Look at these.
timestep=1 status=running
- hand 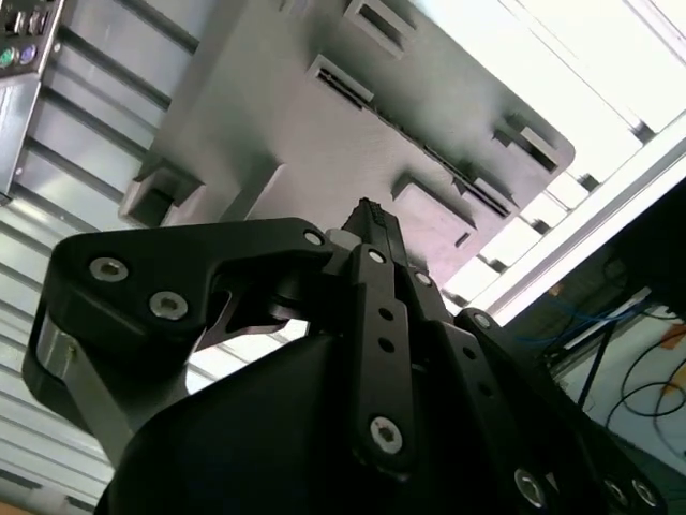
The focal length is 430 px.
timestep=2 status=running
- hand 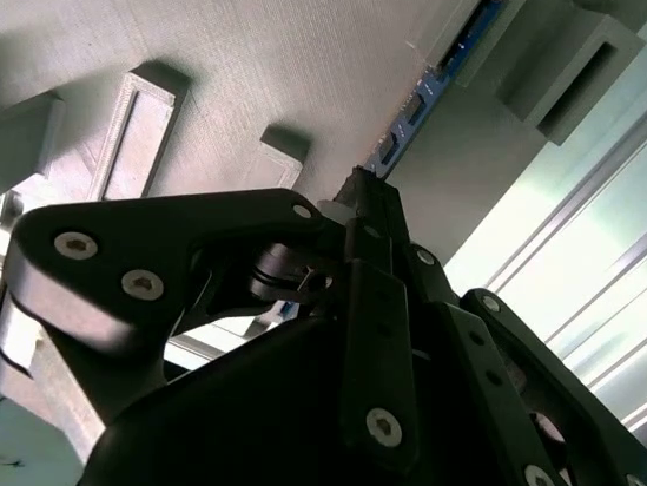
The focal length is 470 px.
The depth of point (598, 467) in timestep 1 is 0.084 m.
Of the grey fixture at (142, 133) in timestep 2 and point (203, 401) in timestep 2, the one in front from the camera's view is point (203, 401) in timestep 2.
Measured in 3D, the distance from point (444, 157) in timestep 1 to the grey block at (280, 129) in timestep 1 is 0.101 m.
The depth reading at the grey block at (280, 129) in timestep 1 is 0.257 m.
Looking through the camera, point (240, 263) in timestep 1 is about 0.097 m away.
